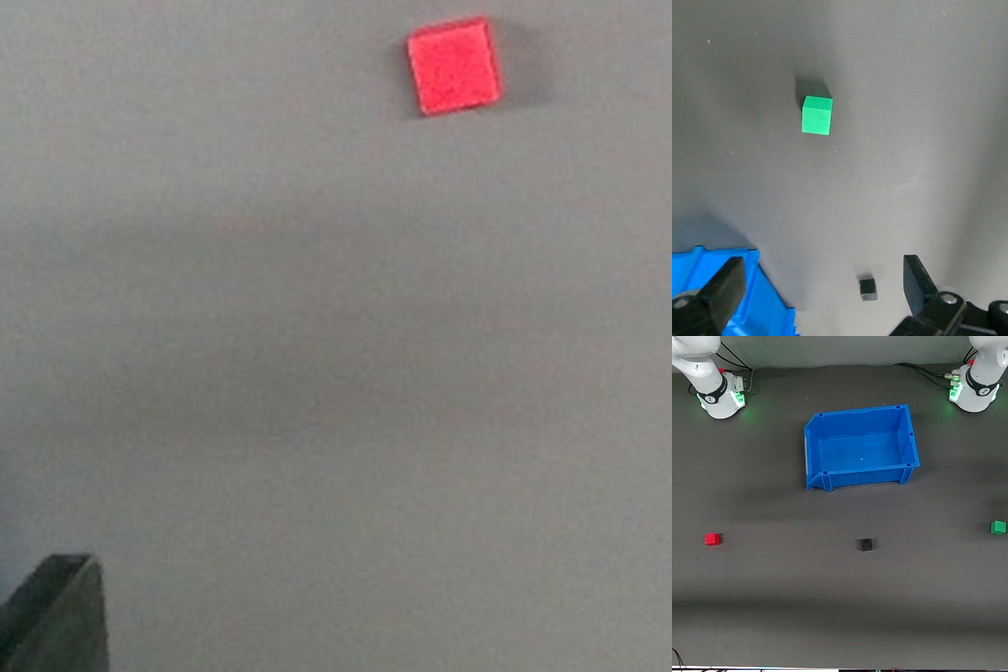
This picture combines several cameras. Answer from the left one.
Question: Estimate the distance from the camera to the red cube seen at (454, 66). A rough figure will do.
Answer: 50 centimetres.

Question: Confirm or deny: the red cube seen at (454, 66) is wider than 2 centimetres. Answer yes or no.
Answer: Yes.

